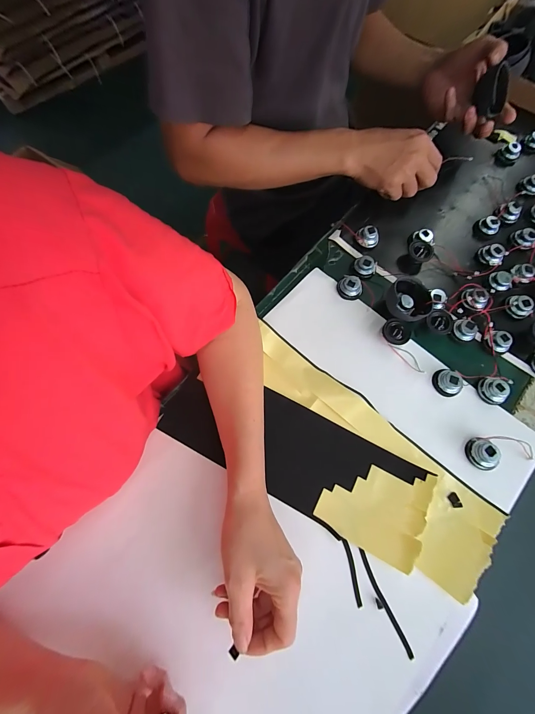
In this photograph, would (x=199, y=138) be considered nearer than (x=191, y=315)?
No

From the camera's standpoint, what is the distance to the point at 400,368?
15.52 inches

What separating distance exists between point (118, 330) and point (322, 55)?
502mm

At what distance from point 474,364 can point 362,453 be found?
208 mm

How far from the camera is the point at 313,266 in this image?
440 mm

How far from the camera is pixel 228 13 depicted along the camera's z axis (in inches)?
13.12

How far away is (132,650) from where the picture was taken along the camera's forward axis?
0.282 meters

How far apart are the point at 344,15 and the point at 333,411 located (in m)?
0.544

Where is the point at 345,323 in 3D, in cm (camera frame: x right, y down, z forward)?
(10.9, -4.7, 41.3)

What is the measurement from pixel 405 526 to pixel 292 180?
496 mm

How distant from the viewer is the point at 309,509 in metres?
0.331

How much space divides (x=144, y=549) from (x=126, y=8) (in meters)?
2.606

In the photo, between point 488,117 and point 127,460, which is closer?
point 127,460

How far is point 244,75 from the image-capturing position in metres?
0.377

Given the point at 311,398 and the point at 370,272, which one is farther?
the point at 370,272

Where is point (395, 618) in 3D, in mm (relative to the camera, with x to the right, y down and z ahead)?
(131, 266, 300)

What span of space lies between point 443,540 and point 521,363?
0.260 metres

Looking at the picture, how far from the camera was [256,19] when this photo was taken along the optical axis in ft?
1.152

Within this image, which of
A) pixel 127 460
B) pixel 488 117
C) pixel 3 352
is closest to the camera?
pixel 3 352

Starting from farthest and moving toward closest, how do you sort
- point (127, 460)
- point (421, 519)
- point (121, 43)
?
point (121, 43), point (421, 519), point (127, 460)

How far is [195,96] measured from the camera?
38.4cm

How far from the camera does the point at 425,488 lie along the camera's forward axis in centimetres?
33.4

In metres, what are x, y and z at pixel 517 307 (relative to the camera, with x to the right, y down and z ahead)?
(0.357, -0.070, 0.420)
